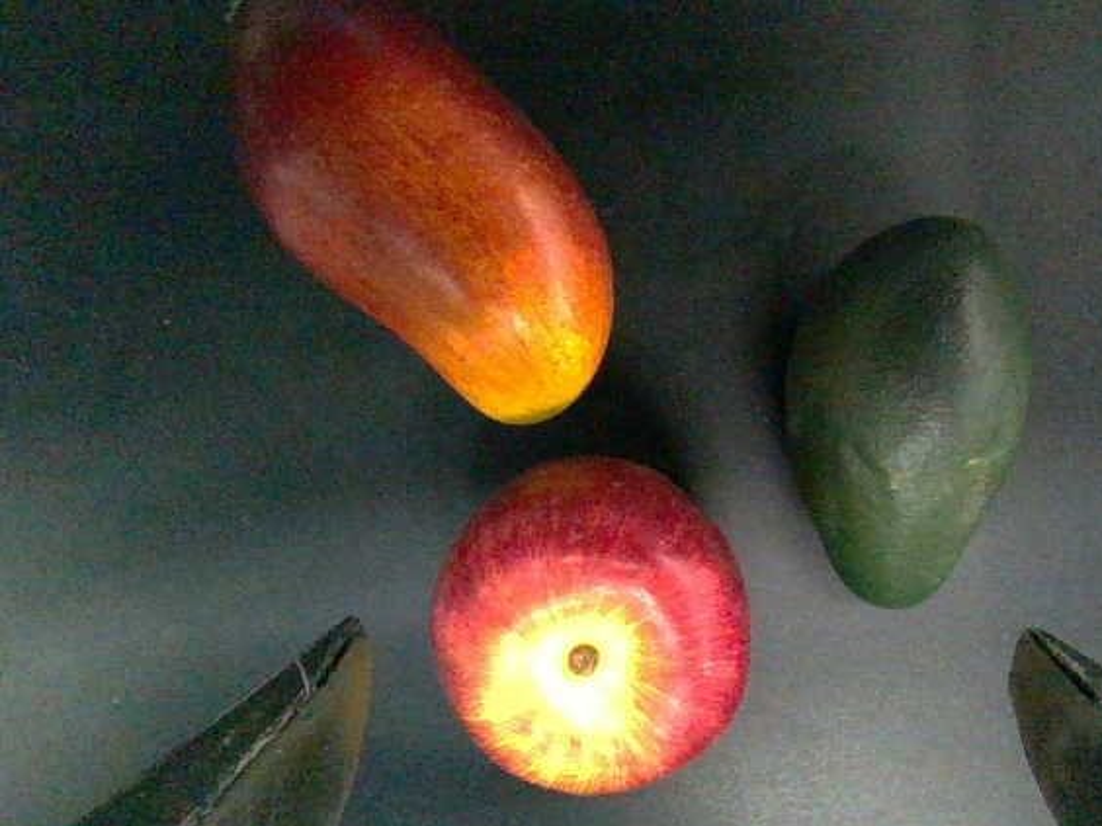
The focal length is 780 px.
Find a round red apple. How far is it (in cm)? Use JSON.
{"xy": [591, 625], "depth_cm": 16.4}
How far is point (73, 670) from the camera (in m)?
0.247
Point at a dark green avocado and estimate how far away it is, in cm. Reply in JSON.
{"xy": [909, 411], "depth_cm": 17.1}
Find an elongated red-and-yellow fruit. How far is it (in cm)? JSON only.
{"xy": [432, 196], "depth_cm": 17.1}
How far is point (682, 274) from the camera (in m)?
0.226
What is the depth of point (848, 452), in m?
0.180
